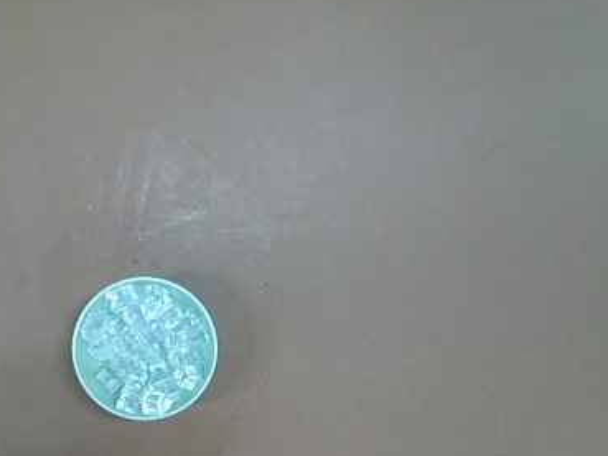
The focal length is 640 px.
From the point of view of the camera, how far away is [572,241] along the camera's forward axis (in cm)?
71.0

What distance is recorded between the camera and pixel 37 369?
0.60 m

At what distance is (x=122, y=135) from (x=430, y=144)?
12.25 inches

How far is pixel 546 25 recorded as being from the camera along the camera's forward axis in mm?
711

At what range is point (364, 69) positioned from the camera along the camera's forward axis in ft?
2.20

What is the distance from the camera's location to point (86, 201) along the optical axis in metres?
0.61

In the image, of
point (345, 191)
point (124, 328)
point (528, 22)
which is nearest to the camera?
point (124, 328)

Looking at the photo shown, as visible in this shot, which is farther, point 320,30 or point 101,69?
point 320,30

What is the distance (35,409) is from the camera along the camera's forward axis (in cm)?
59.5

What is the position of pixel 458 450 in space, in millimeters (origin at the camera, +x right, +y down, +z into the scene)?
(163, 236, 679)

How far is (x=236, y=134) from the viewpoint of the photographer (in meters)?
0.64

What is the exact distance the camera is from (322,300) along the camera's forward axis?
655 mm

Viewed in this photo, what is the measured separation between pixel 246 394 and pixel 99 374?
15.2cm

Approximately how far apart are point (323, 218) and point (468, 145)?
0.17m

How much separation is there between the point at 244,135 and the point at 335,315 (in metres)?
0.20

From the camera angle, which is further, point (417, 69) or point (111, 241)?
point (417, 69)

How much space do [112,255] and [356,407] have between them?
0.966 feet

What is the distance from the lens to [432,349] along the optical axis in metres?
0.68

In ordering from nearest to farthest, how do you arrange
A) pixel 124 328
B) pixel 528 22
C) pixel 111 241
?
pixel 124 328 < pixel 111 241 < pixel 528 22

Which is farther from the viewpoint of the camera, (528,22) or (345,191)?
(528,22)

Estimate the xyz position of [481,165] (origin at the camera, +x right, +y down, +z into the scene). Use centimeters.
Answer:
(18.0, -6.2, 69.3)

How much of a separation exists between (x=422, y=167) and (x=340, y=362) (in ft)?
0.71

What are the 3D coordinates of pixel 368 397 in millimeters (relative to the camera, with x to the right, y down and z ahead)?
(66, 177, 662)
